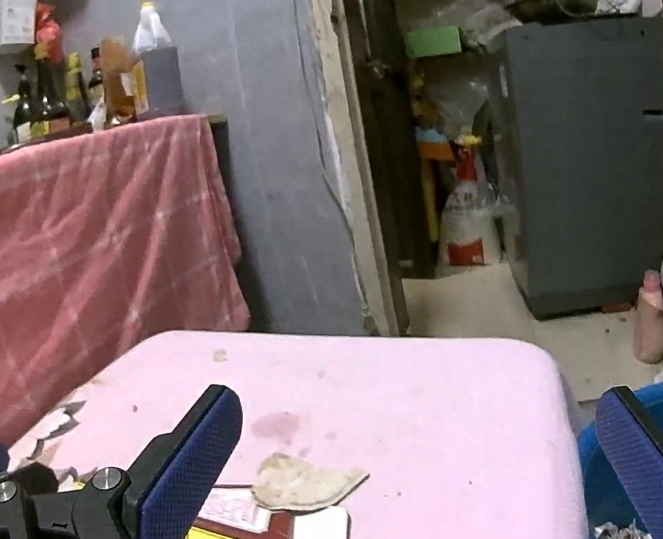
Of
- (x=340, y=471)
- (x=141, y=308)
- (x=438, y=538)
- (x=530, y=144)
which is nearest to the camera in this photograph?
(x=438, y=538)

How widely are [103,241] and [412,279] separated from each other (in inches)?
52.52

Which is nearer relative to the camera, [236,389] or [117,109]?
[236,389]

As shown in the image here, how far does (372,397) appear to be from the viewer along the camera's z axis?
30.2 centimetres

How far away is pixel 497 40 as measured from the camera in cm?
98.3

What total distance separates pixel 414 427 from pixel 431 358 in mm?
80

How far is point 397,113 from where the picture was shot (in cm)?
146.2

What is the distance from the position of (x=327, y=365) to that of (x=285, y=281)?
55.0 centimetres

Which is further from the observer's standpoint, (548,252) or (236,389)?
(548,252)

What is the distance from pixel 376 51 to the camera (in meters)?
1.408

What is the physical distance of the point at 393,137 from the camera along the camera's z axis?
59.14 inches

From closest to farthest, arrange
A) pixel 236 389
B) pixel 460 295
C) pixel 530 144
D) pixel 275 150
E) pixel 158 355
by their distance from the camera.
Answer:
pixel 236 389 < pixel 158 355 < pixel 275 150 < pixel 530 144 < pixel 460 295

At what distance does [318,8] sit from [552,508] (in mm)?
794

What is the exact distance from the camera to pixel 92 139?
1.573 ft

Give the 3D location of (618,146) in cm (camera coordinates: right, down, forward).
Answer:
(73.7, -32.9, 89.9)

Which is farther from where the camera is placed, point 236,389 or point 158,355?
point 158,355

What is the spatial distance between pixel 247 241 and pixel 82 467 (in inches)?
25.44

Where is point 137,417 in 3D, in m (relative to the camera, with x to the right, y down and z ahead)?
(-0.176, 0.128, 0.333)

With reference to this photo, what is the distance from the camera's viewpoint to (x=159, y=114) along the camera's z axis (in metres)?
0.665

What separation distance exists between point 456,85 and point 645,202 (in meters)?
1.053

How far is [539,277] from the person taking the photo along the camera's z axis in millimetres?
1103

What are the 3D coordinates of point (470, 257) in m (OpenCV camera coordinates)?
(0.552, -0.047, 1.638)

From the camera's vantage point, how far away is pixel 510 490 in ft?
0.619
